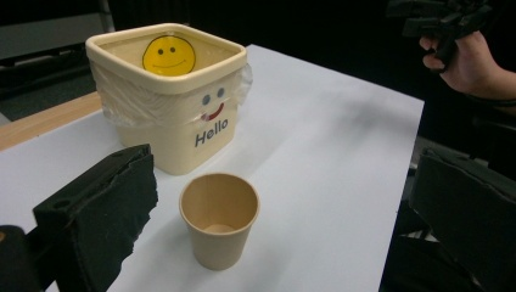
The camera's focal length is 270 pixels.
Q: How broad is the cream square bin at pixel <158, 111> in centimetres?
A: 20.6 cm
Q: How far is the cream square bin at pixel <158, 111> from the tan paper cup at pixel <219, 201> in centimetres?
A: 12.3 cm
